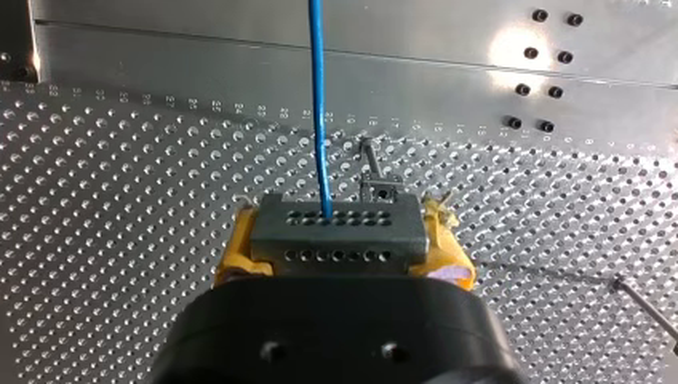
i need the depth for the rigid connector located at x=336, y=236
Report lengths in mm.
116 millimeters
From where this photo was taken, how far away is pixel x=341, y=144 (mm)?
441 millimeters
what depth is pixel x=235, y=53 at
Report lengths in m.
0.409 meters
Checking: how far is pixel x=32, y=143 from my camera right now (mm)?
436 millimeters
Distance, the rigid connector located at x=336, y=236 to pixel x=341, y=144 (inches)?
13.0 inches
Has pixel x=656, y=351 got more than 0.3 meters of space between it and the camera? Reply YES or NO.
YES
